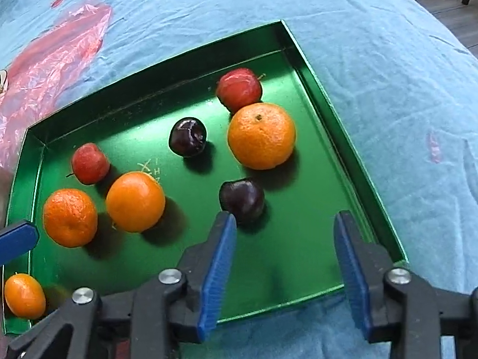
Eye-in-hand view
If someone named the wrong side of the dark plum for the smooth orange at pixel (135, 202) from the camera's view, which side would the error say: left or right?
Right.
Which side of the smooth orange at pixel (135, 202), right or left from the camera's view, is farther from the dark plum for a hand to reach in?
Left.
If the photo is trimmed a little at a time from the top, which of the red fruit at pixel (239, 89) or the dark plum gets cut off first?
The red fruit.
